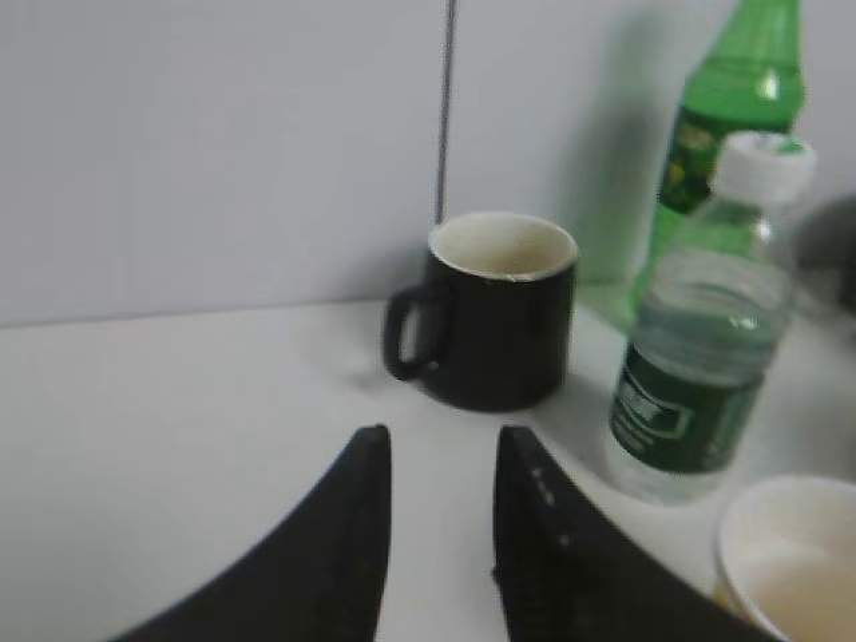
Q1. how far sideways is the black mug at x=495, y=314 from the tool tip
(1) left by 0.030 meters (2) right by 0.030 meters
A1. (2) right by 0.030 meters

Q2. how far do the fingers have to go forward to get to the black mug at x=495, y=314
(1) 0.137 meters (2) 0.206 meters
A2. (2) 0.206 meters

